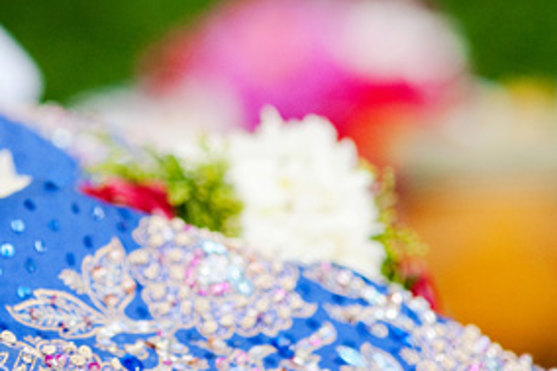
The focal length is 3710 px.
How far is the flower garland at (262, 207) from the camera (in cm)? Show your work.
Edge pixels: (92, 169), (426, 273)
Actual size ~ 9.3 cm
Size in the image = sqrt((426 - 92)**2 + (273 - 169)**2) = 350 px
Distance = focal length * actual size / size in the image = 3710 * 9.3 / 350 = 98.6 cm
